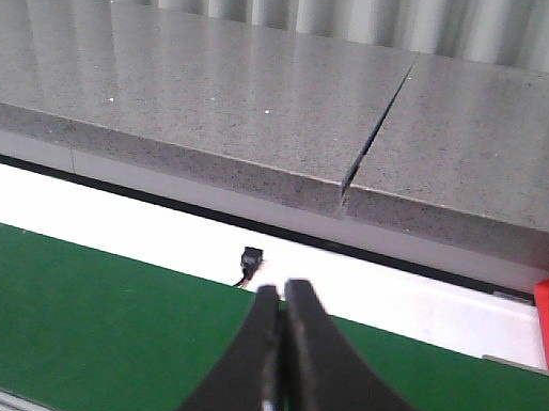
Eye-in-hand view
How far into the scene is the spot at pixel column 486, row 386, counting from the camera? [cm]
Answer: 37
How far into the scene is the spot at pixel column 201, row 208, counting from the camera? [cm]
Answer: 65
How far into the scene is the spot at pixel column 361, row 216, counting from the camera? [cm]
Answer: 57
How far into the scene is the spot at pixel column 394, row 101, counting from the camera? [cm]
Answer: 79
How far into the scene is the spot at pixel column 396, row 279, counting from the camera? [cm]
Answer: 58
